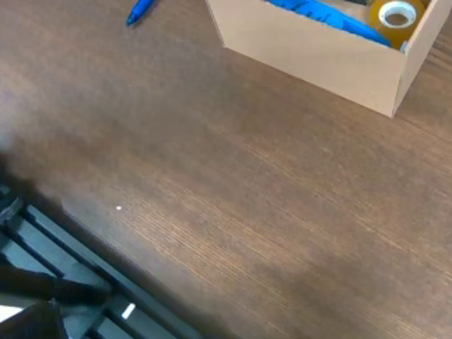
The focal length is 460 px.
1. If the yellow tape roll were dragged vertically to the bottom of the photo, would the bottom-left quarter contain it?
No
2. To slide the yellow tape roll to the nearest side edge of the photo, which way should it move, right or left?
Right
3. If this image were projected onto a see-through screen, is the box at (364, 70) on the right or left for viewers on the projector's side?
Right
